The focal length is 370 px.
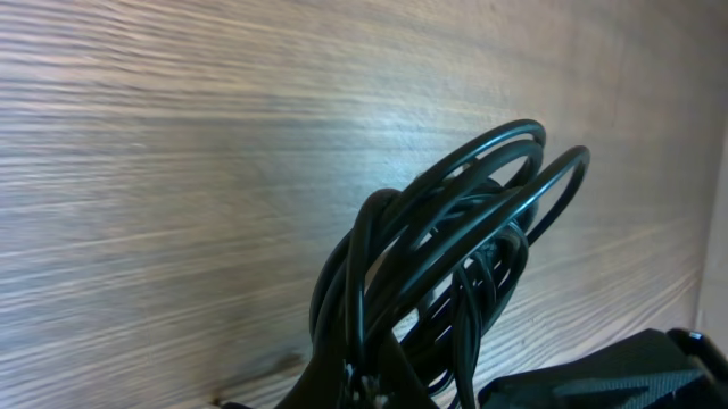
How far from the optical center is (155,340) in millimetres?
150

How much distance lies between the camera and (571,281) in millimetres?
366

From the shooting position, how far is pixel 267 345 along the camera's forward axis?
0.590ft

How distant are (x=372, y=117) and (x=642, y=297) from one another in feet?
1.66

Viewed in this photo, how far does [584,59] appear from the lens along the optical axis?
0.32 metres

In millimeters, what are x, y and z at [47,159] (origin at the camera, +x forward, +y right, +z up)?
(123, -107, 16)

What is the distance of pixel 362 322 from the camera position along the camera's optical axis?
8.7 cm

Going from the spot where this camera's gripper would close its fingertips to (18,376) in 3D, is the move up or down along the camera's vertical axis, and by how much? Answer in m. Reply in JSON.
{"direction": "down", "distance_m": 0.025}

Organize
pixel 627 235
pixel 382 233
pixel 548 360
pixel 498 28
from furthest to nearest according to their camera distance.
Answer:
pixel 627 235
pixel 548 360
pixel 498 28
pixel 382 233

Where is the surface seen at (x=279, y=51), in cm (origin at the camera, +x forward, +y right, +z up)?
(16.4, -3.8, 6.9)

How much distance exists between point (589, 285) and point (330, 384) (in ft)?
1.37

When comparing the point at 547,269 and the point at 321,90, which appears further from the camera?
the point at 547,269

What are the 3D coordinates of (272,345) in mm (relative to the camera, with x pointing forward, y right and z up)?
(181, -45, -69)

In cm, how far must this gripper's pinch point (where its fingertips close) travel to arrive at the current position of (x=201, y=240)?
9.2

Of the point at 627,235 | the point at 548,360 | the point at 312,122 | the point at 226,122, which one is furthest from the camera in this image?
the point at 627,235

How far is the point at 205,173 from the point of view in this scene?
0.501 ft

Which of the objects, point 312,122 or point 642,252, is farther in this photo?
point 642,252

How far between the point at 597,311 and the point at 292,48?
1.414 feet

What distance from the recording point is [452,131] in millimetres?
237

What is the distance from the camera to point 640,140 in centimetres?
42.3

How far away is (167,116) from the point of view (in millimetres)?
142

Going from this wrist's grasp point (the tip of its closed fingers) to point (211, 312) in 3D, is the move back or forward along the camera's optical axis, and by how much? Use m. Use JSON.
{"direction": "forward", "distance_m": 0.066}

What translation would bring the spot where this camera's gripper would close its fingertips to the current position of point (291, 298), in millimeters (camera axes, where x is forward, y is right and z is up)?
(89, -35, -13)

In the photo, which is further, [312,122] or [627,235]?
[627,235]

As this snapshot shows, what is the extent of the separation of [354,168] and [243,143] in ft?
0.20

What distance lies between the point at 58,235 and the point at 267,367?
10.6 cm
